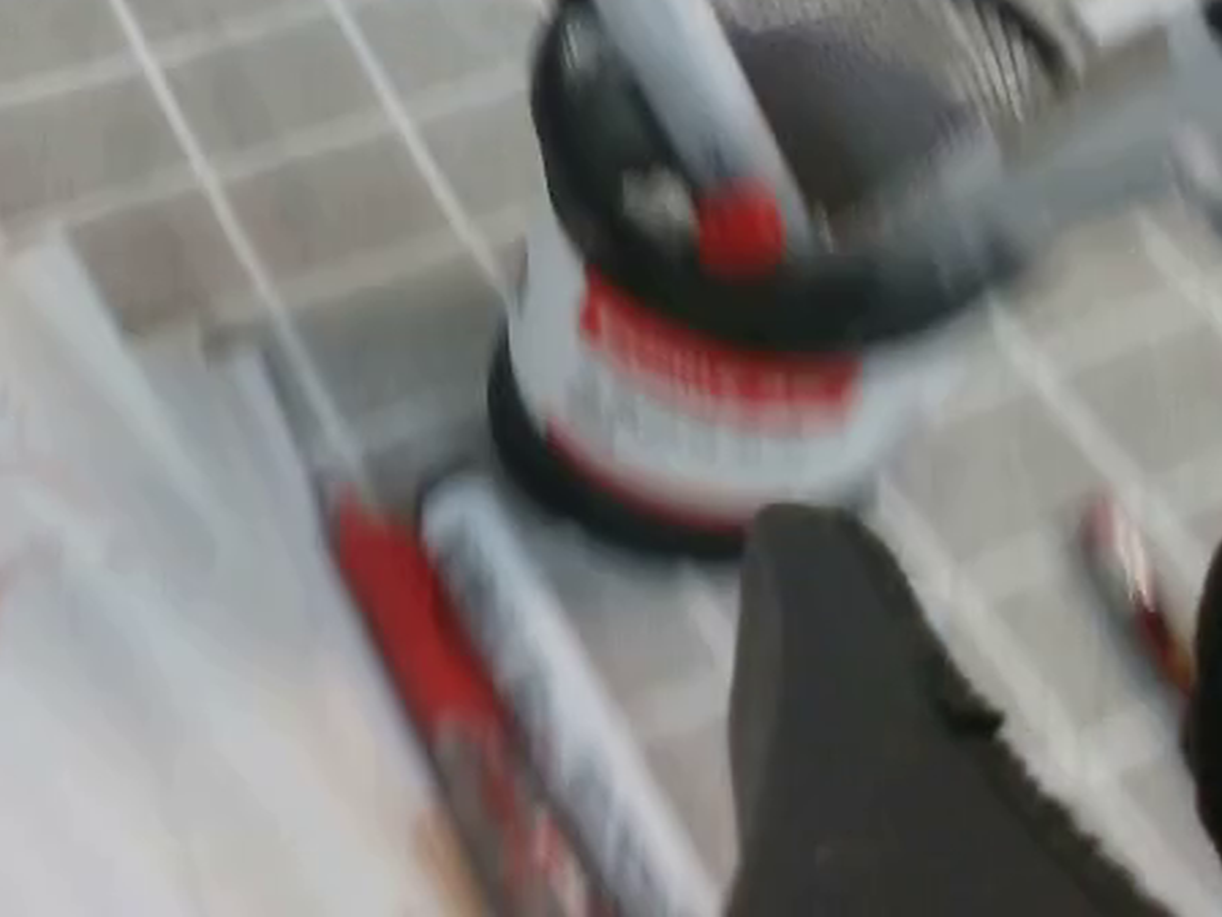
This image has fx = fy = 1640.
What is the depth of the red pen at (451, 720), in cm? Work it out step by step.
Actual span ≈ 1.5 cm
Edge pixels: (420, 737), (497, 697)
Span in pixels = sqrt((497 - 420)^2 + (737 - 697)^2) = 87 px
Depth = focal length * actual span / span in pixels = 1640 * 1.5 / 87 = 28.3 cm
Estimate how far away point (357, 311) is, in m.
0.350
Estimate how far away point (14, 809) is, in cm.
23.1
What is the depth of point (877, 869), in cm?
6.7
